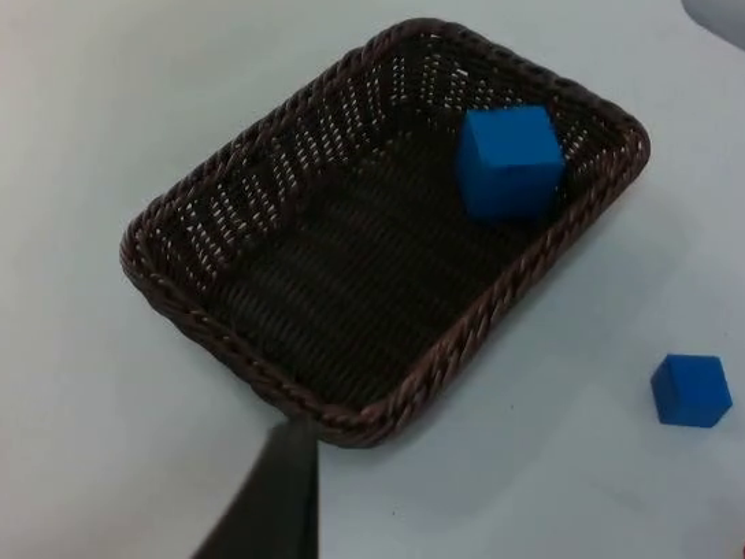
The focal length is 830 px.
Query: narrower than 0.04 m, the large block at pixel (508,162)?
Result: No
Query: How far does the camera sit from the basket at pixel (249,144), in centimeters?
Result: Roughly 50.0 cm.
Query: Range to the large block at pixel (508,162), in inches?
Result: About 19.6 in from the camera.
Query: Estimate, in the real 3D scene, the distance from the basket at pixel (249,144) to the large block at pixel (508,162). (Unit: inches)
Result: That's roughly 6.1 in.
